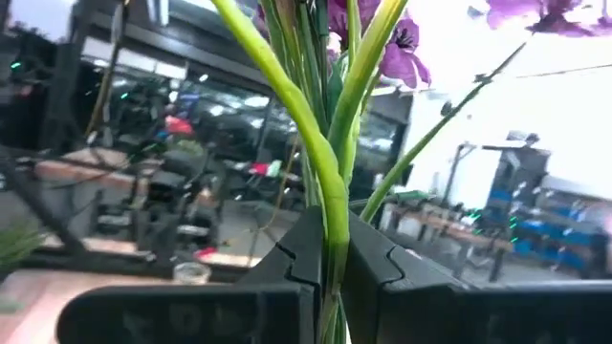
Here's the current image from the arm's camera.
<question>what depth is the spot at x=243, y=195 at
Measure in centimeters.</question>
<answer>473.6cm</answer>
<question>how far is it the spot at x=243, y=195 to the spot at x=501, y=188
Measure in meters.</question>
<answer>3.479m</answer>
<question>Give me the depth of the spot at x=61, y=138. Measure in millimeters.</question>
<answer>1772mm</answer>
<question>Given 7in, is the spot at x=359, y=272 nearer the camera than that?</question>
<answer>Yes</answer>
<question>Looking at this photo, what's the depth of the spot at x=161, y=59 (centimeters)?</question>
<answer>422.1cm</answer>
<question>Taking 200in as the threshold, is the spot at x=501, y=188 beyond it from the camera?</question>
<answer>No</answer>
